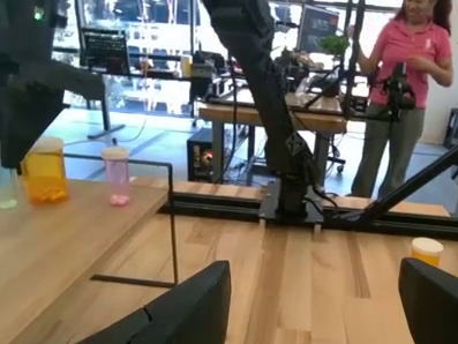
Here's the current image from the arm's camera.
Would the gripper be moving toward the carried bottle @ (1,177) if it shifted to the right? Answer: No.
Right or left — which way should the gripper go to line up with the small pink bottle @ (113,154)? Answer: Left.
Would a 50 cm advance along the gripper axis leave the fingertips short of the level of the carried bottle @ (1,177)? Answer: No.
